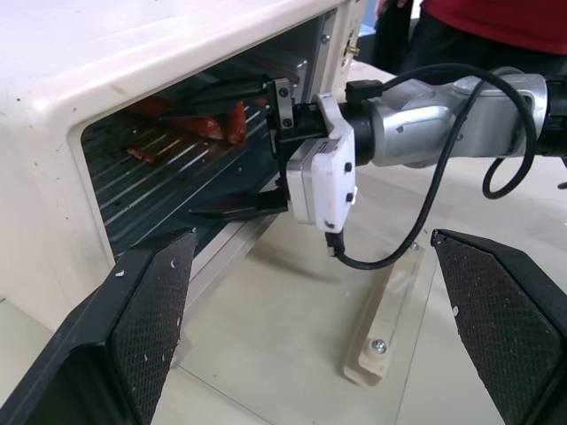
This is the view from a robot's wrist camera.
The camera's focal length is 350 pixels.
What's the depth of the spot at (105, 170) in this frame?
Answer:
roughly 0.26 metres
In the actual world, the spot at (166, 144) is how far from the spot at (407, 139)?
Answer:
roughly 0.19 metres
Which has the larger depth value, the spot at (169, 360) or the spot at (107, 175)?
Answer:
the spot at (107, 175)
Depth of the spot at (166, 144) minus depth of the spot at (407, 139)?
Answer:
roughly 0.05 metres
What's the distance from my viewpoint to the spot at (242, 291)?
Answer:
roughly 0.27 metres
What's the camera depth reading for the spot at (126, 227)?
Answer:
roughly 0.23 metres
